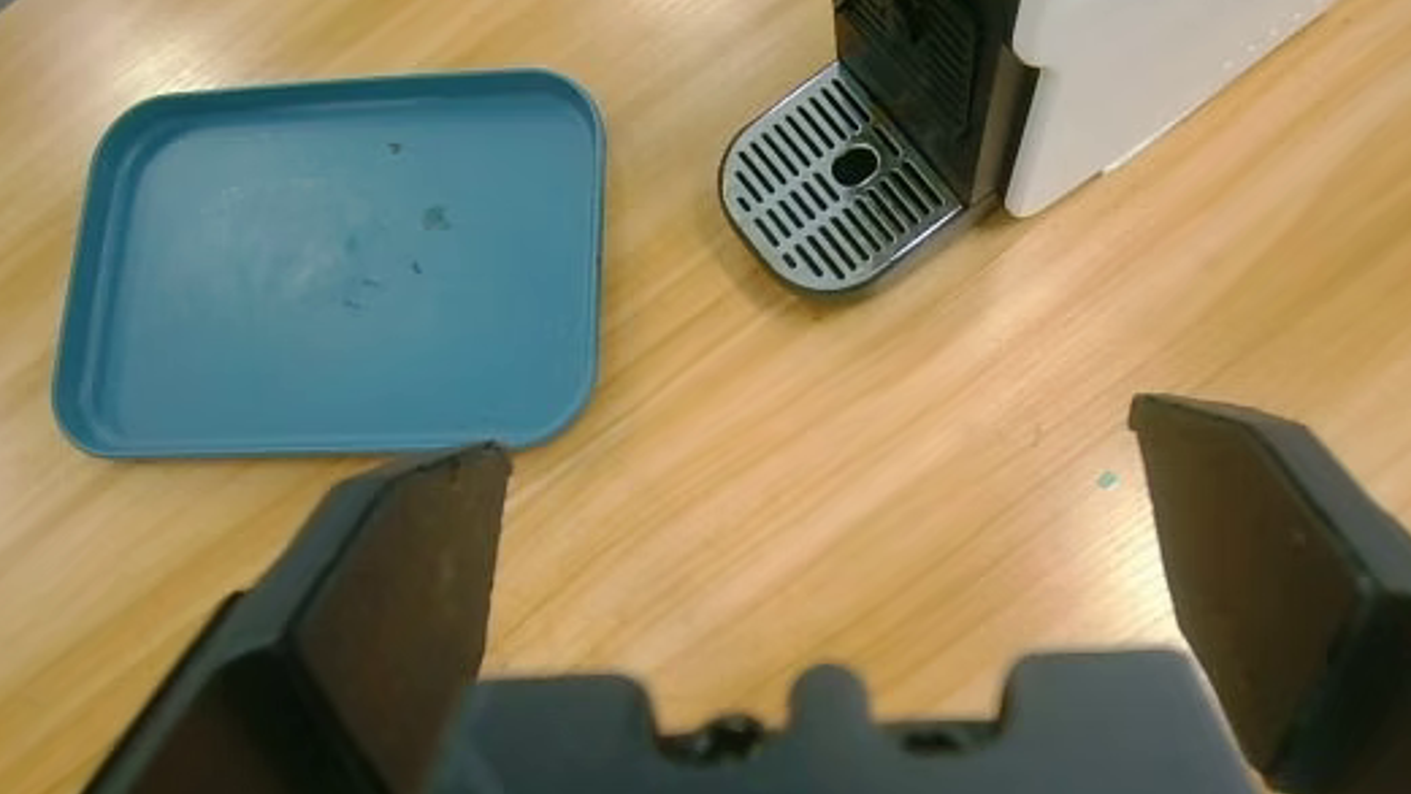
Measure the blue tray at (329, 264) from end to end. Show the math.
Physical span ~ 23.9 cm
Edges: (73, 270), (598, 257)
Apparent span = sqrt((598 - 73)**2 + (270 - 257)**2) = 525 px
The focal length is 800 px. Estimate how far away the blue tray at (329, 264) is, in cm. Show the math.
Depth = focal length * physical span / apparent span = 800 * 23.9 / 525 = 36.4 cm
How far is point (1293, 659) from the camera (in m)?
0.082
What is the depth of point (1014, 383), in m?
0.324
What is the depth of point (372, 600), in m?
0.084
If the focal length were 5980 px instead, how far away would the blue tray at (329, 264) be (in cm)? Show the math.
Depth = focal length * physical span / apparent span = 5980 * 23.9 / 525 = 272.2 cm
